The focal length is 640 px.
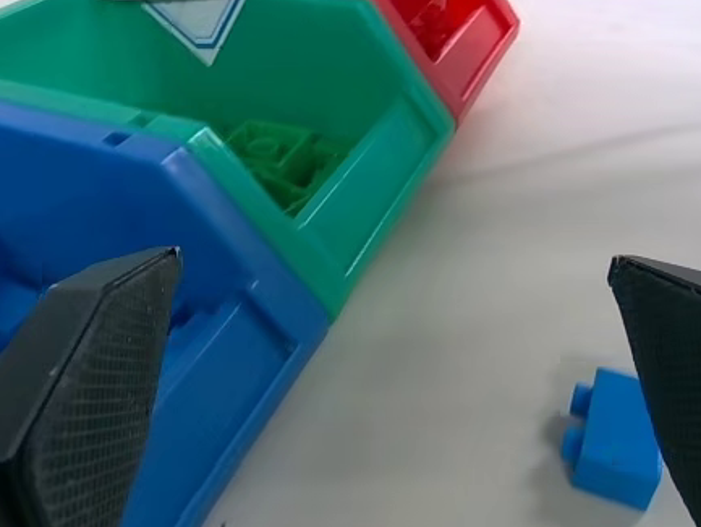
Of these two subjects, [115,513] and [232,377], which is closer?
[115,513]

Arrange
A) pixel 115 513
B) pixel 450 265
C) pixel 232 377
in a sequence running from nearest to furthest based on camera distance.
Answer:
1. pixel 115 513
2. pixel 232 377
3. pixel 450 265

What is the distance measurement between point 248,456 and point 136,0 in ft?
0.709

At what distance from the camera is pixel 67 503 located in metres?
0.064

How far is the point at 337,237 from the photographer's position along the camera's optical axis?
20.6cm

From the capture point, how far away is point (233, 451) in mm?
156

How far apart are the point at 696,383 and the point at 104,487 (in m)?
0.071

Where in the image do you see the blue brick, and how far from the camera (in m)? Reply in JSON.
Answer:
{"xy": [617, 435], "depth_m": 0.173}

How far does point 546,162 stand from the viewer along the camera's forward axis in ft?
0.970

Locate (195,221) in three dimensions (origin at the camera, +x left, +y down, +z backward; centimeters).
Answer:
(4.2, -1.1, -17.1)

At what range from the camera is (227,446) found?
0.157 m

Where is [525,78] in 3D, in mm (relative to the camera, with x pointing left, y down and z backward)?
(-101, -107, -364)

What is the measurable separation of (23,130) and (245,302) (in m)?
0.081

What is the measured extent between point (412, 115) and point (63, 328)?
0.673 ft

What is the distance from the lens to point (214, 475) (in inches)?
5.94

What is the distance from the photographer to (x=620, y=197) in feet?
0.898

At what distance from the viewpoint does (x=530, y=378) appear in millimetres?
205

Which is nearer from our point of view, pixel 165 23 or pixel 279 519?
pixel 279 519
